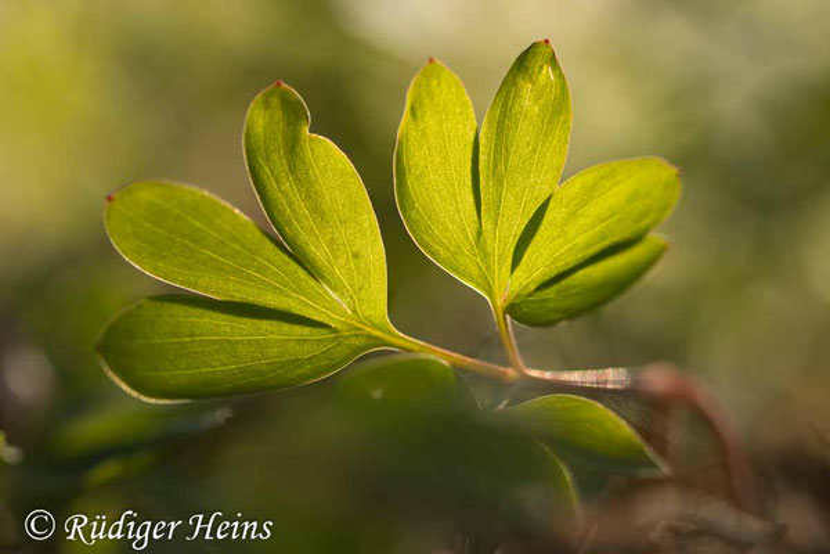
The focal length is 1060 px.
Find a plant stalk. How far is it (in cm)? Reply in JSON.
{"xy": [508, 338], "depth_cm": 7.5}
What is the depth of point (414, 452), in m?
0.070
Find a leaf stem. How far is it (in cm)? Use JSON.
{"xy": [457, 359], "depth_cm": 7.3}
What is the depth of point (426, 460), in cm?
7.1
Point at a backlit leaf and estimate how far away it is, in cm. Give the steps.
Location: (220, 349)
Opposite edges: (98, 346), (381, 346)
Span in pixels = 381 - 98 = 283 px
Actual span ≈ 1.8 cm
Distance = focal length * actual span / span in pixels = 1060 * 1.8 / 283 = 6.7 cm
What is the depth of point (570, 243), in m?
0.068
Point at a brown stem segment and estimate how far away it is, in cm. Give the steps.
Location: (668, 394)
Opposite edges: (530, 369), (749, 463)
Span in pixels = sqrt((749 - 530)^2 + (463 - 369)^2) = 238 px
Actual span ≈ 2.0 cm
Distance = focal length * actual span / span in pixels = 1060 * 2.0 / 238 = 8.9 cm
